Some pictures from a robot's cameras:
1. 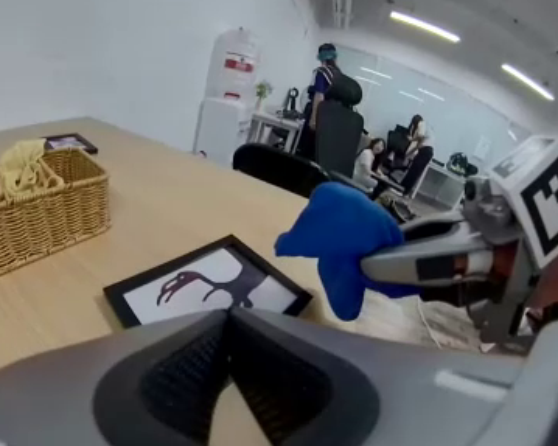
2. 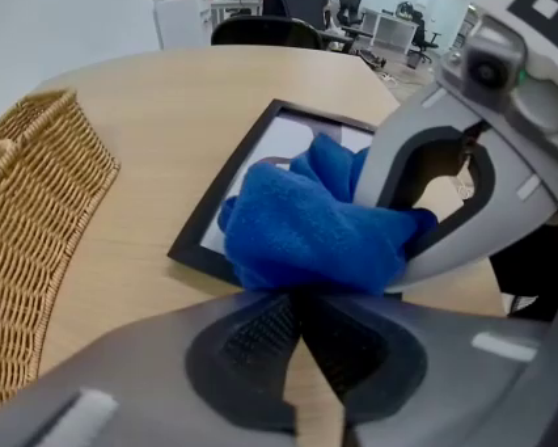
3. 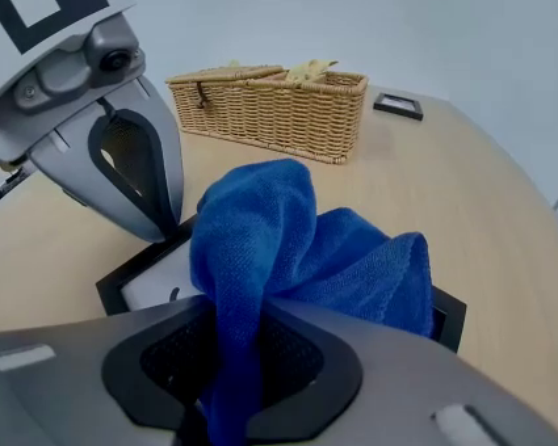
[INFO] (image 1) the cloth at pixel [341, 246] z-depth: 21.2cm
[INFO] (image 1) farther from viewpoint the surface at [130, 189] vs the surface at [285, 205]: The surface at [285, 205]
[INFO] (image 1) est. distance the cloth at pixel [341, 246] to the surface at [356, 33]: 570.1cm
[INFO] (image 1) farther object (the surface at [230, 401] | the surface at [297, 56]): The surface at [297, 56]
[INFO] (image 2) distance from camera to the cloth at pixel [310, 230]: 7.7cm
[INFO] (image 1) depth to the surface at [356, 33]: 405.0cm
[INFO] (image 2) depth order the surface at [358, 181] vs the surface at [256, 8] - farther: The surface at [256, 8]
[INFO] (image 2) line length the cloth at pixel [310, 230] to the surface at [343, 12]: 451.8cm
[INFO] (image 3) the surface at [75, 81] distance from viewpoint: 5.1cm
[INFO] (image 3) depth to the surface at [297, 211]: 11.0cm
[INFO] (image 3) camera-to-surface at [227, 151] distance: 25.8cm
